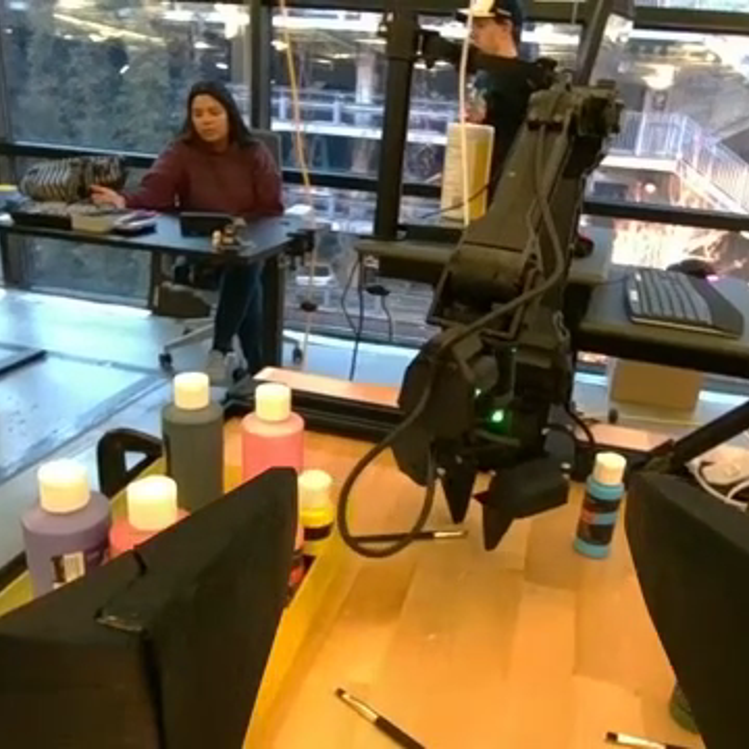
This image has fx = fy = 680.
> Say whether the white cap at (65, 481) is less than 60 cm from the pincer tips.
Yes
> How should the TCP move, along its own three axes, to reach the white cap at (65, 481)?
Left 20.4 cm, down 13.2 cm, forward 24.9 cm
